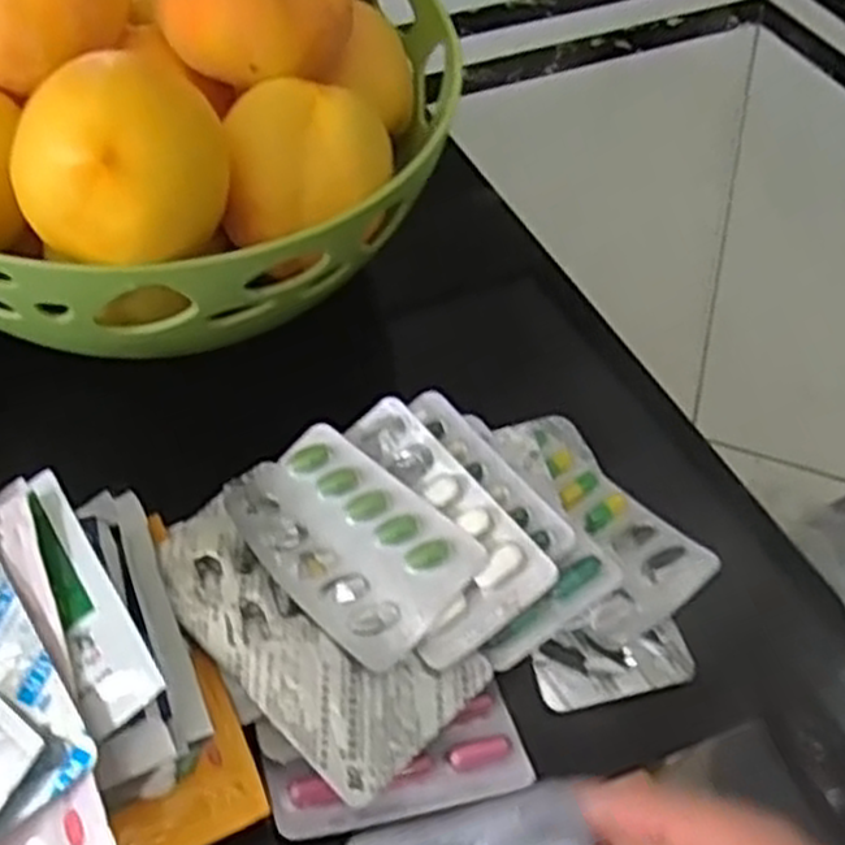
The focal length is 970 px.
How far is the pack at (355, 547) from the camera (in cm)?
32.5
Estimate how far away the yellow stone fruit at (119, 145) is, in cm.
29.9
